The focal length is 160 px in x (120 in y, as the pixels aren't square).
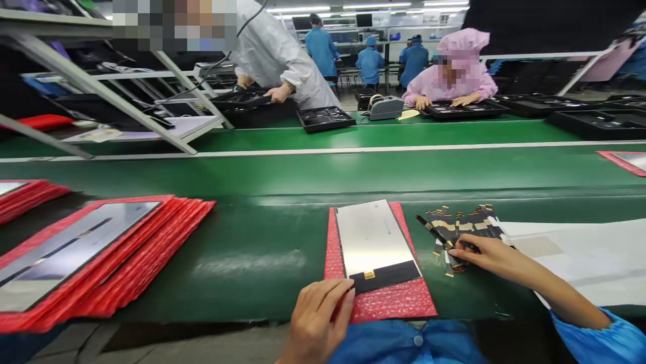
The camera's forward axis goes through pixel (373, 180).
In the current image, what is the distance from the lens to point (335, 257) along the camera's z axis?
0.337 m

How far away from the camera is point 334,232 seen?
37.9 cm

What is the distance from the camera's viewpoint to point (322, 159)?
816 millimetres

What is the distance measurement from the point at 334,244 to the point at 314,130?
0.773 m

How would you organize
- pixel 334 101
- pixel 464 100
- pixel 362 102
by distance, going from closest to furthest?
pixel 464 100, pixel 334 101, pixel 362 102

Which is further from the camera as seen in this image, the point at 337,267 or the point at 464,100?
the point at 464,100

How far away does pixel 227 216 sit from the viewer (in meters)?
0.454

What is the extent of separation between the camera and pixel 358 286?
0.301 metres

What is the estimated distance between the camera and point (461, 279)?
30.6cm

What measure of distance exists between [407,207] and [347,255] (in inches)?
8.24

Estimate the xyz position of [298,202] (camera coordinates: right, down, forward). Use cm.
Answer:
(-22.2, 8.5, 46.7)

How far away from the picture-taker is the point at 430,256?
1.135 ft

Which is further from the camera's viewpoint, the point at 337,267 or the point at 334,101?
the point at 334,101

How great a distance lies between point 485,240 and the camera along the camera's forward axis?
291mm

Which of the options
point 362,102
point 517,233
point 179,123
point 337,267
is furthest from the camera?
point 362,102

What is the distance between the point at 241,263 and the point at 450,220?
504mm

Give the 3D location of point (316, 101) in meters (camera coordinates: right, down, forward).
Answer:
(-0.413, -0.765, 1.148)

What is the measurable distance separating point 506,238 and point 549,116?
1.097m

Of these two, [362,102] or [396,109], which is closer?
[396,109]

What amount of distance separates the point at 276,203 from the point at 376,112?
0.827 meters

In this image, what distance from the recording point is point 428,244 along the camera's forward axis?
363 millimetres

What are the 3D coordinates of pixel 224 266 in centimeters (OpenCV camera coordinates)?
(-32.9, 25.1, 34.7)

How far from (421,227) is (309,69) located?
128.0 centimetres
